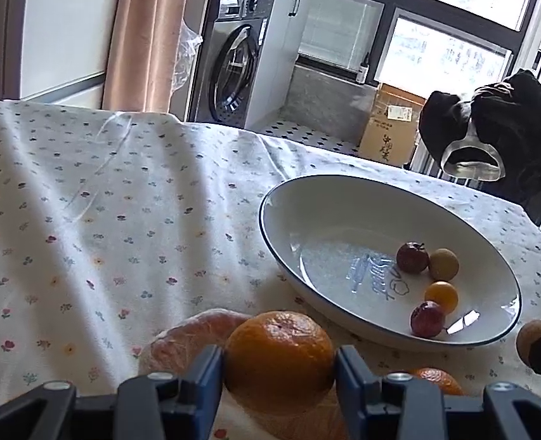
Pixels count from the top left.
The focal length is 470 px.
**I'm checking: the spot at (179, 240) further than 90 centimeters from the camera? Return a boolean.**
False

**Work out how far the spot at (299, 397) is from the camera's viewpoint. [cm]**
12.7 centimeters

**How far is the spot at (179, 240) from the spot at (299, 397) (cm)?**
23.5 centimeters

